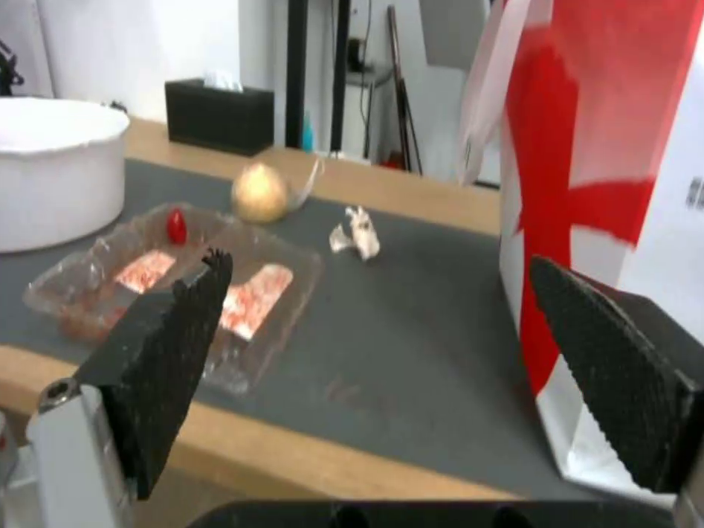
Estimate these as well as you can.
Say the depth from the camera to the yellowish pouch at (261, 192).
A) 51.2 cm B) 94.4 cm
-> A
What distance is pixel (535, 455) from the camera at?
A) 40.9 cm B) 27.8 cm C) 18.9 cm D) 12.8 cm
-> B
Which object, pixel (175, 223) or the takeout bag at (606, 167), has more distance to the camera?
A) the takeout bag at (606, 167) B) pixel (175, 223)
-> B
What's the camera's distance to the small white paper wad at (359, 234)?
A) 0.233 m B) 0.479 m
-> B
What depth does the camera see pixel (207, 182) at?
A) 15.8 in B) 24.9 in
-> B
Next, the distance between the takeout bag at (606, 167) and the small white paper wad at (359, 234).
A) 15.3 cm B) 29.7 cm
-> B
